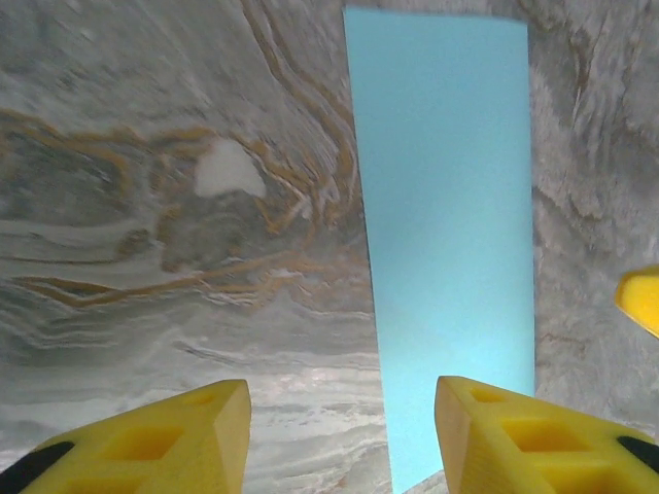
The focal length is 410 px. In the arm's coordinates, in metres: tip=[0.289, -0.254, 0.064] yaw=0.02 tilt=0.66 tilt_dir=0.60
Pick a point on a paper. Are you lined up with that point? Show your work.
Paper: pixel (440, 81)
Where the gripper would land if it went straight down: (260, 340)
Error right in the image ≈ 0.076 m
Error up in the image ≈ 0.094 m
Image right, in the arm's axes = (cos(yaw), sin(yaw)) = (cos(0.02), sin(0.02)) = (1.000, 0.020)
Image up, in the arm's axes = (-sin(yaw), cos(yaw)) = (-0.020, 1.000)
Move = error right × image right + error up × image up = 0.076 × (1.000, 0.020) + 0.094 × (-0.020, 1.000) = (0.074, 0.096) m
Target = tip + move = (0.289, -0.254) + (0.074, 0.096) = (0.363, -0.158) m
Length of the move = √(0.074² + 0.096²) = 0.121 m
Lined up (within 0.02 m)? 0.121 ≥ 0.02, so no
